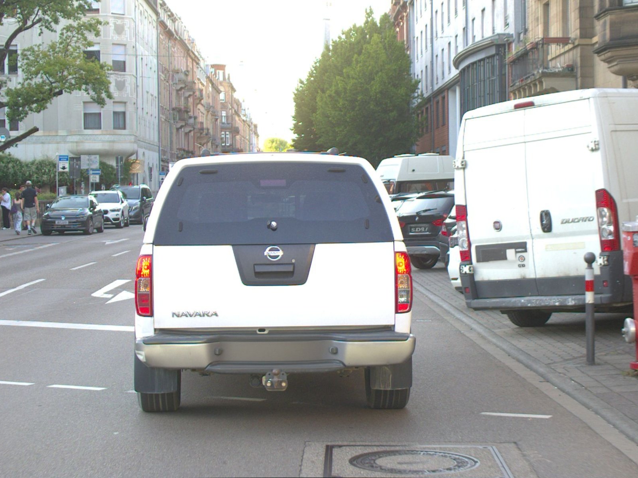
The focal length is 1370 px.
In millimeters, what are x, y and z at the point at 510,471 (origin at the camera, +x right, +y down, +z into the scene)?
(1041, 1259, 7448)

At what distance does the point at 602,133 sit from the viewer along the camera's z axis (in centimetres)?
1324

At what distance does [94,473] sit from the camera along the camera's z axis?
7.37 meters

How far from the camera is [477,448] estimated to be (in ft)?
26.6

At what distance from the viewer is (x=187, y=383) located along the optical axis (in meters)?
9.40

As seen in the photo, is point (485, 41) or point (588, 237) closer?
point (588, 237)

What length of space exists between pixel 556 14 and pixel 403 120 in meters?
34.3

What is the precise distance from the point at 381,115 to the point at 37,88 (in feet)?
68.5

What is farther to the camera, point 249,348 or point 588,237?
point 588,237

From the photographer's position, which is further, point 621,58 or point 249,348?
point 621,58

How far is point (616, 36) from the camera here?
33.7m

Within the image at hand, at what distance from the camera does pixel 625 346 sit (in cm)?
1290

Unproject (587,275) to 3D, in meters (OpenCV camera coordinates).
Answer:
(2.63, 0.35, 13.42)

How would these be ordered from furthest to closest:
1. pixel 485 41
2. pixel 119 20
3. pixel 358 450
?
1. pixel 119 20
2. pixel 485 41
3. pixel 358 450

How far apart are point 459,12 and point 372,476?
73.4m

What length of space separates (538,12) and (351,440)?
44.5m

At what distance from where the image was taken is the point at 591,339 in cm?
1359

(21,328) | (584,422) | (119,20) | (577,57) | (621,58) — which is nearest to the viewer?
(584,422)

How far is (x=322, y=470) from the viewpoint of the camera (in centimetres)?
743

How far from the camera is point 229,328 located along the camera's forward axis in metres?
8.12

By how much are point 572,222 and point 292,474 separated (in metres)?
6.85

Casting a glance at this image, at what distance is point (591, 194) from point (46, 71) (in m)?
60.4

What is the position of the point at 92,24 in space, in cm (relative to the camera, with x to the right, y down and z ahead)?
(-1212, -1144, 7300)
